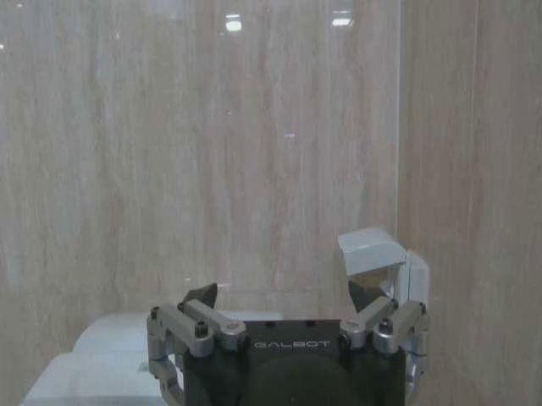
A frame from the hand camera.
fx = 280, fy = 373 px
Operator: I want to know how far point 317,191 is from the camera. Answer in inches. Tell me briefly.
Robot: Point 317,191 is at a depth of 25.4 in.
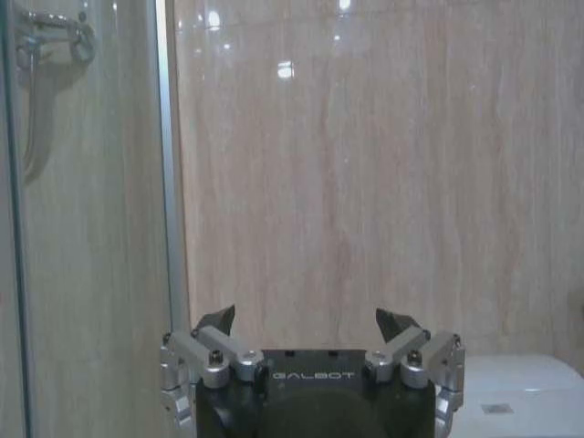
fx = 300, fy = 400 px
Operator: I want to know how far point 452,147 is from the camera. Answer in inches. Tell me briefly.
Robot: Point 452,147 is at a depth of 27.3 in.
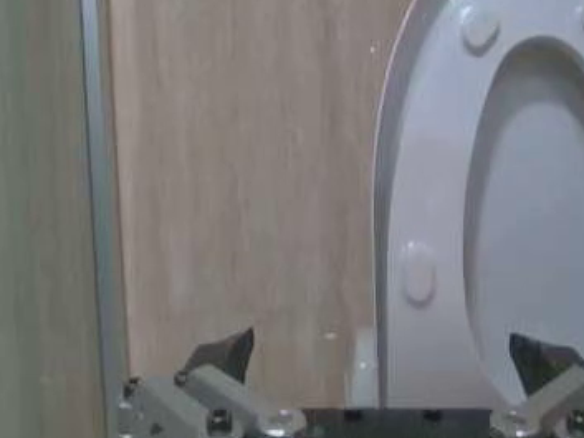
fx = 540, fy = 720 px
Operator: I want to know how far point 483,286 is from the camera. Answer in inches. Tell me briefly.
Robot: Point 483,286 is at a depth of 24.3 in.
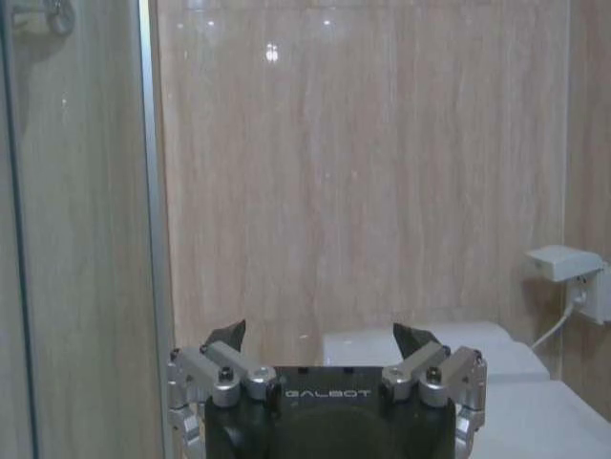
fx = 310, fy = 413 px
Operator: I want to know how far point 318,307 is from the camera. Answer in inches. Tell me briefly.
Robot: Point 318,307 is at a depth of 32.2 in.
